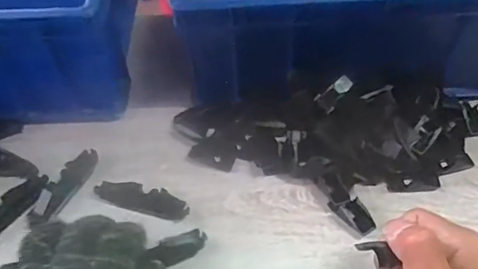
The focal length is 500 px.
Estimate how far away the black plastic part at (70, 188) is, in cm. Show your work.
Opposite edges: (96, 151), (43, 214)
Physical size: about 7.0 cm
Apparent size = sqrt((96 - 43)^2 + (214 - 151)^2) = 82 px
Distance = focal length * physical size / apparent size = 500 * 7.0 / 82 = 42.7 cm
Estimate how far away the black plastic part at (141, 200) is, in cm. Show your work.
Opposite edges: (95, 186), (189, 211)
Physical size: about 8.1 cm
Apparent size = sqrt((189 - 95)^2 + (211 - 186)^2) = 97 px
Distance = focal length * physical size / apparent size = 500 * 8.1 / 97 = 41.8 cm
